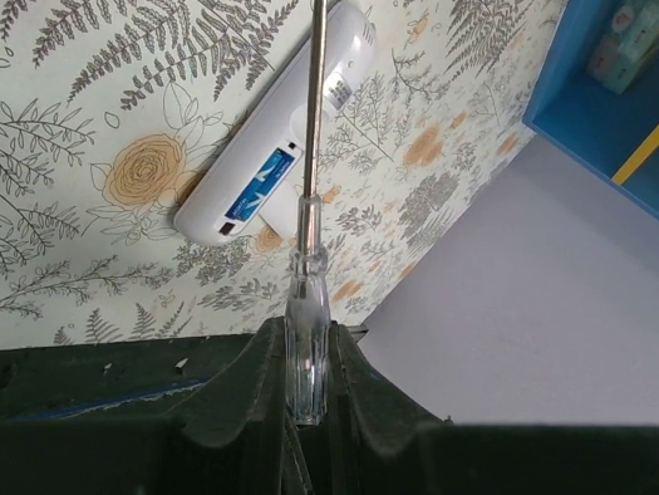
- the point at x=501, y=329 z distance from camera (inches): 31.8
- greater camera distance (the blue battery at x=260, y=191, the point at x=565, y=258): point at x=565, y=258
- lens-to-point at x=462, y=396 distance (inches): 32.1
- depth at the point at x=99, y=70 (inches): 6.7
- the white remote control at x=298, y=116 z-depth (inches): 9.6
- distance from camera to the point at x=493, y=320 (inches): 32.0
